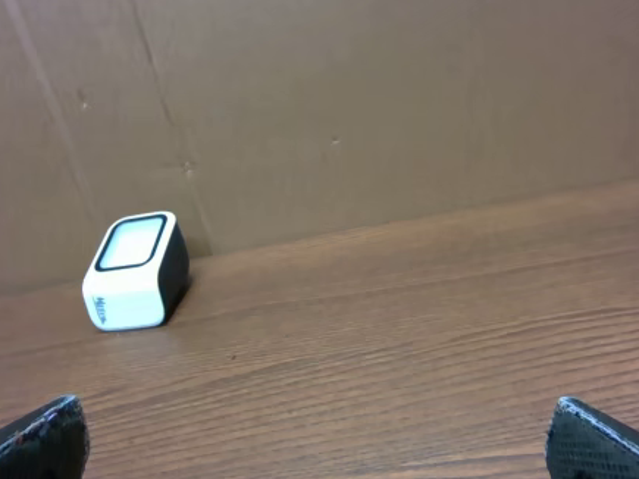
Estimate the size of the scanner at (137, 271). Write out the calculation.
True size ≈ 11.5 cm
Edges: (83, 278), (188, 265)
Size in pixels = √((188 - 83)² + (278 - 265)²) = 106 px
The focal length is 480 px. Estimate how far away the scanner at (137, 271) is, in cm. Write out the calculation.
Distance = focal length × true size / size in pixels = 480 × 11.5 / 106 = 52.1 cm
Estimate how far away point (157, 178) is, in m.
0.621
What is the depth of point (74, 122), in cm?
59.4
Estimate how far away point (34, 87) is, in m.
0.578
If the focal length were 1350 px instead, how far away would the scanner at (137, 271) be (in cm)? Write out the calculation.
Distance = focal length × true size / size in pixels = 1350 × 11.5 / 106 = 146.5 cm
